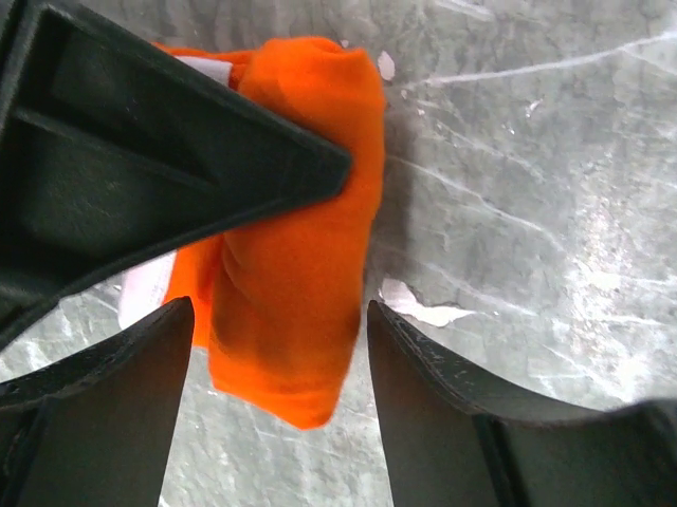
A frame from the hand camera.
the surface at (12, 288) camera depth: 9.7 cm
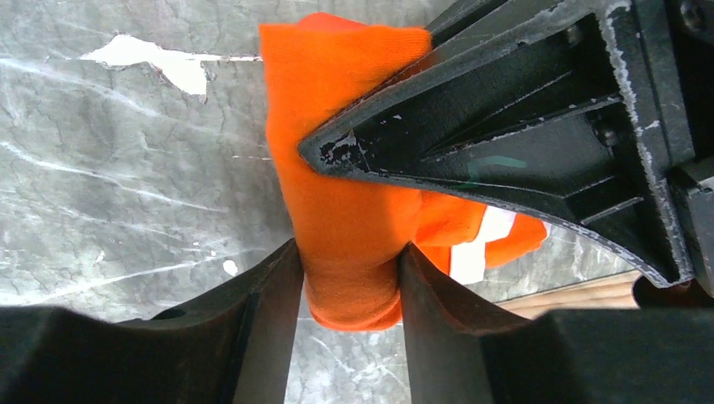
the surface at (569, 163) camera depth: 10.4 cm
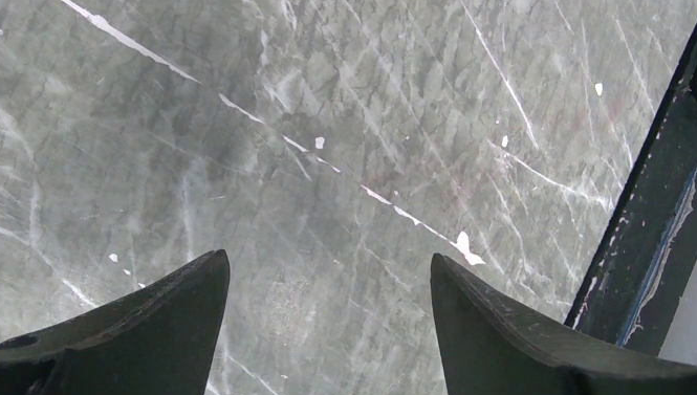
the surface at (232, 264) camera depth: 25.4 cm
